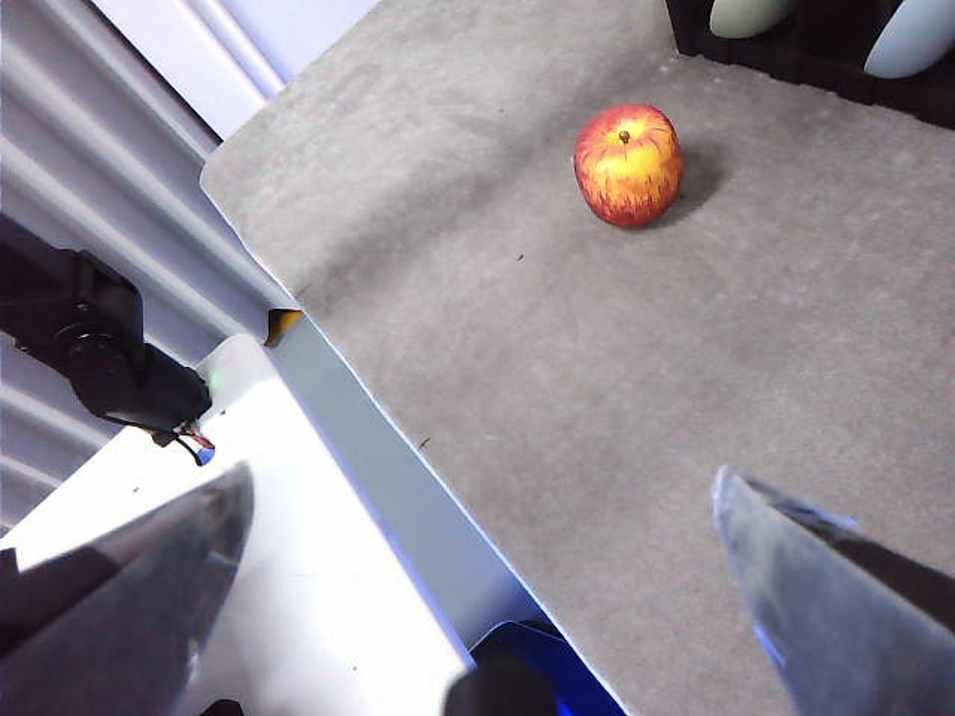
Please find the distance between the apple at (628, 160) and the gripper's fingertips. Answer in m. 0.336 m
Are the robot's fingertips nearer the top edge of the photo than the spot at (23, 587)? yes
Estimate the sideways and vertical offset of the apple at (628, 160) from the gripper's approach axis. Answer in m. 0.088 m to the right, 0.034 m up
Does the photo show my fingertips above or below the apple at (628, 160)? below
